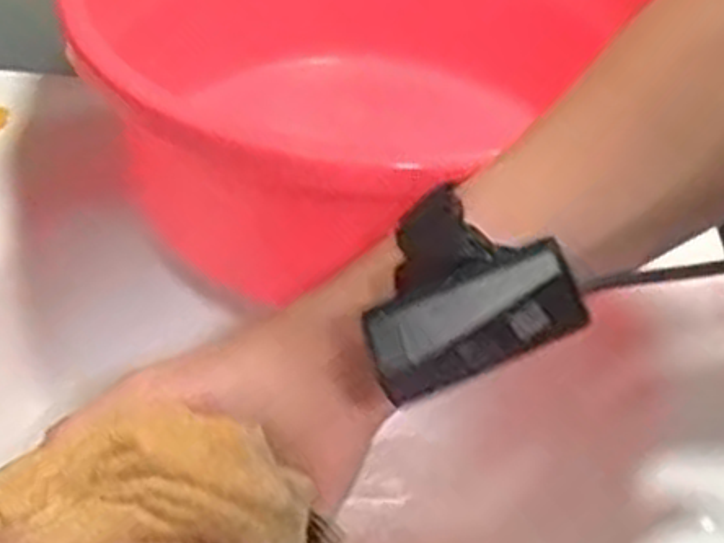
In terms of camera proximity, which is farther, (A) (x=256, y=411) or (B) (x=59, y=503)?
(A) (x=256, y=411)

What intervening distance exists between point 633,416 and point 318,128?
0.850ft

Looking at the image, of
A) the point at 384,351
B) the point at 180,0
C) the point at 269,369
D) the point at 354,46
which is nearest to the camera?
the point at 384,351

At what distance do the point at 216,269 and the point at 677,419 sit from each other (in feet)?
0.712

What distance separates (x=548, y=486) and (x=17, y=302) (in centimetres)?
28.9

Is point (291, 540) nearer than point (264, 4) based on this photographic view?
Yes

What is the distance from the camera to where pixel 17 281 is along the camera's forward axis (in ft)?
1.931

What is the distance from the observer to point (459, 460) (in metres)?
0.599

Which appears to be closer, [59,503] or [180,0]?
[59,503]

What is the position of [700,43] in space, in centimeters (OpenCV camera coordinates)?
(10.5, -7.2, 38.0)

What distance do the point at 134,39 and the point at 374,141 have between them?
0.167m

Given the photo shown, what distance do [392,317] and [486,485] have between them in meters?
0.220

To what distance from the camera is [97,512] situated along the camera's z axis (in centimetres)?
39.2

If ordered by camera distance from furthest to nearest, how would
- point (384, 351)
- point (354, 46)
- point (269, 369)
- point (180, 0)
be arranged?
point (354, 46)
point (180, 0)
point (269, 369)
point (384, 351)

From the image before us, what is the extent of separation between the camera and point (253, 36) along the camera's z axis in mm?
656

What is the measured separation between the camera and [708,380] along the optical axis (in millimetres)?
521

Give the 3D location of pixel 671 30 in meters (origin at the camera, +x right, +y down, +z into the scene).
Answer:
(0.099, -0.078, 0.389)

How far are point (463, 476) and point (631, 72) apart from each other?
0.265m

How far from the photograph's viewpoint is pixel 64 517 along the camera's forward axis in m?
0.388

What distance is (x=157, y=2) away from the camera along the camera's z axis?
60.5 centimetres

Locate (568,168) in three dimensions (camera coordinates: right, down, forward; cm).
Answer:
(6.7, -3.4, 39.1)

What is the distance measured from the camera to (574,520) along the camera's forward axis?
20.31 inches

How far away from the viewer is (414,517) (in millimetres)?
591
